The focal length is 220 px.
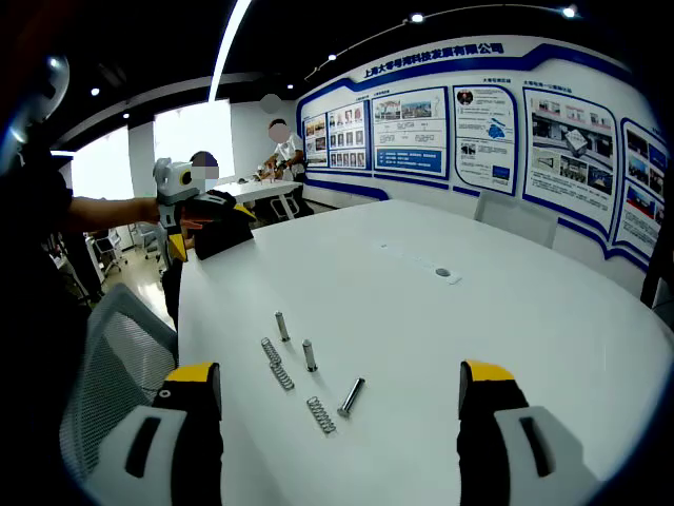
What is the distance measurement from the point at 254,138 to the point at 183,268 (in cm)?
443.9

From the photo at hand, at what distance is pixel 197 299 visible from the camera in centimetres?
44.9

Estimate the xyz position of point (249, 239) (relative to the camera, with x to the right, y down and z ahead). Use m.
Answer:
(-0.349, -0.079, 0.790)

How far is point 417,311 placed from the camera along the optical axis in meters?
0.40

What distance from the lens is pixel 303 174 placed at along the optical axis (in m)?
2.80

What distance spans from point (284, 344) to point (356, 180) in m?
3.34

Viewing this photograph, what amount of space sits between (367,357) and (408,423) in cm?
12.2

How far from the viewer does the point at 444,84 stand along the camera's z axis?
1.57 metres

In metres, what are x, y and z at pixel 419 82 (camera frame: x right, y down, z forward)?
(0.884, -2.003, 1.791)

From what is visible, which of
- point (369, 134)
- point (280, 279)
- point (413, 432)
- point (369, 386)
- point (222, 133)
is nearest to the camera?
point (413, 432)

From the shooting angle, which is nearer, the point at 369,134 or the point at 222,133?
the point at 369,134

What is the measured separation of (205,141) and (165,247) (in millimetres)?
3705

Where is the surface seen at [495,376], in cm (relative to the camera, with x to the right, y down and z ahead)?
(7.1, 5.4, 7.4)

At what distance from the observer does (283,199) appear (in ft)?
7.51

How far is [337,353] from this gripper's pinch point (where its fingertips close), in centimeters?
21.0

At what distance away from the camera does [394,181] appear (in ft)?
8.94

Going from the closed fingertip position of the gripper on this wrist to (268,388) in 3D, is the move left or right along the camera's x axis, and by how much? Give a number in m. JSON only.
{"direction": "left", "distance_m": 0.105}

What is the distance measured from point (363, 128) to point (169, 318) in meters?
3.31

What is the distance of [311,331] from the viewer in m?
0.36

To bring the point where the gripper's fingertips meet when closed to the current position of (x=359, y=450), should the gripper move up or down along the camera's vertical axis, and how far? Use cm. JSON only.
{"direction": "down", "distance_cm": 14.9}

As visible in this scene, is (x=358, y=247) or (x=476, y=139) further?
(x=476, y=139)

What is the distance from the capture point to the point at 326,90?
10.198 feet

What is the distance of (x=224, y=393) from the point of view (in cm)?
24.2

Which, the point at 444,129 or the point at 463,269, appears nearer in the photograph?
the point at 463,269

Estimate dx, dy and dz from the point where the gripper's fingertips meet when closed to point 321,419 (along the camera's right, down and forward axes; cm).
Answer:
(-2.7, 12.9, 9.2)

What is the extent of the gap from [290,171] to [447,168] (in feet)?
6.35

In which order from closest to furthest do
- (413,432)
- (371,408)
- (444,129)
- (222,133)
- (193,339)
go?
(413,432) < (371,408) < (193,339) < (444,129) < (222,133)
